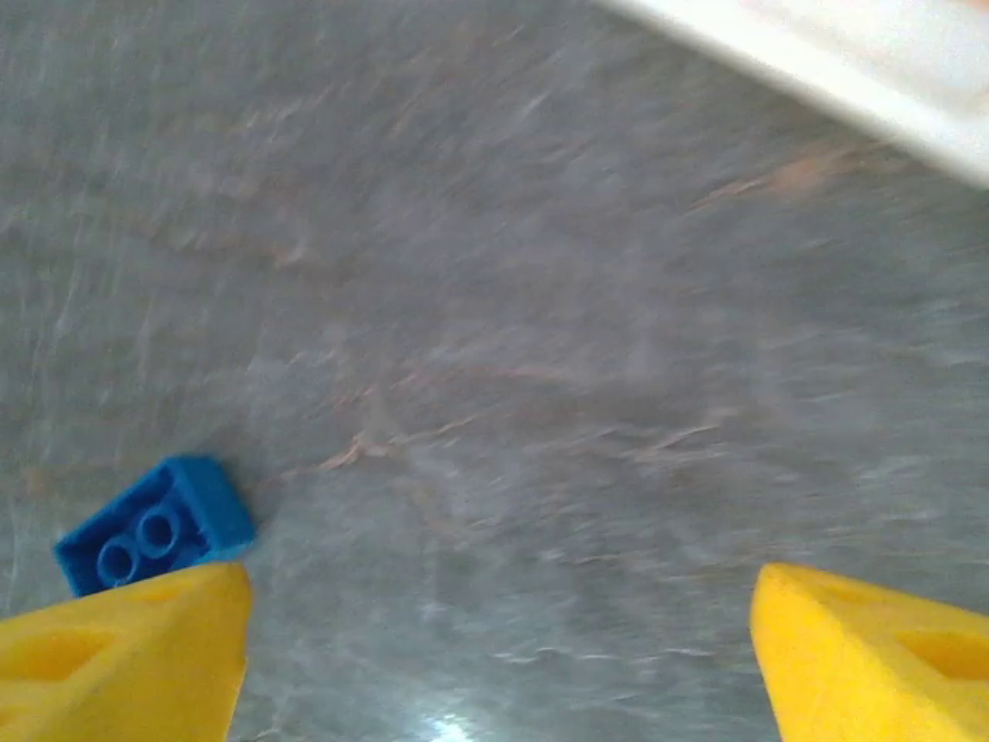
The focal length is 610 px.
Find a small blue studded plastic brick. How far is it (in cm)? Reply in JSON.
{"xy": [183, 517], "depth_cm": 17.4}
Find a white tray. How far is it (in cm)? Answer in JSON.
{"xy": [893, 65], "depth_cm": 13.4}
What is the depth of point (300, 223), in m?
0.20
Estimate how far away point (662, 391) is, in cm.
17.1
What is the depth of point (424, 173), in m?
0.19
